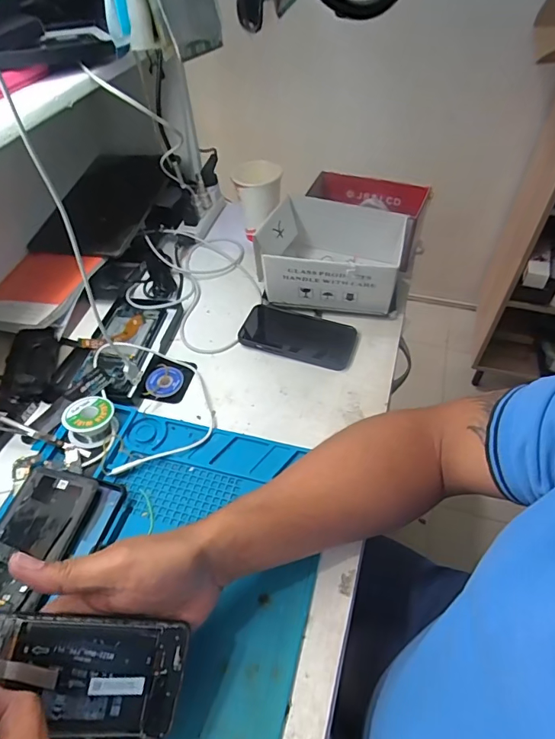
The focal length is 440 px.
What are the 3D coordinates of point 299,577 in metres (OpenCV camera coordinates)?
(0.021, 0.190, 0.401)

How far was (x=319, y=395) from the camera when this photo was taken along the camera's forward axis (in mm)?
538

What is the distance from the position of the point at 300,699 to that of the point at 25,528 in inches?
11.35

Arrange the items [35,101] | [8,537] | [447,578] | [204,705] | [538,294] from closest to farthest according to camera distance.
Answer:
1. [204,705]
2. [8,537]
3. [35,101]
4. [447,578]
5. [538,294]

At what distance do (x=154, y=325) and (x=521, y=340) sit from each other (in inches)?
44.70

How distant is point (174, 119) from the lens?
0.769 metres

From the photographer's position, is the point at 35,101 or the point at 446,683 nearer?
the point at 446,683

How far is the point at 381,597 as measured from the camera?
559mm

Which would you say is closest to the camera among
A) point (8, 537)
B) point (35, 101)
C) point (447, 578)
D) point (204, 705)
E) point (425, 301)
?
point (204, 705)

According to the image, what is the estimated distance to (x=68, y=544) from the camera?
0.413 meters

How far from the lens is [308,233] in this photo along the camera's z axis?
26.17 inches

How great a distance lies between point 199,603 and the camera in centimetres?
33.1

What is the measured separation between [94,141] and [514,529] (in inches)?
36.03

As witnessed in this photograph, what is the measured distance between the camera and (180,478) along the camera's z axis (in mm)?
471

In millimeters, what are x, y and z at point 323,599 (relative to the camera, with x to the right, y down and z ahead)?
(41, 205, 391)

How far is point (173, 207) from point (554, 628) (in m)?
0.754

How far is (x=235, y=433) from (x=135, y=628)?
0.733ft

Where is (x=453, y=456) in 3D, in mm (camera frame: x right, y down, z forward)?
(149, 74, 373)

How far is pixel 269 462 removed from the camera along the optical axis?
47.7 cm

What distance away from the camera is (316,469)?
1.227 ft

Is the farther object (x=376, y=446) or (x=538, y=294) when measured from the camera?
(x=538, y=294)

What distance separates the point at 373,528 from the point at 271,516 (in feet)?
0.337
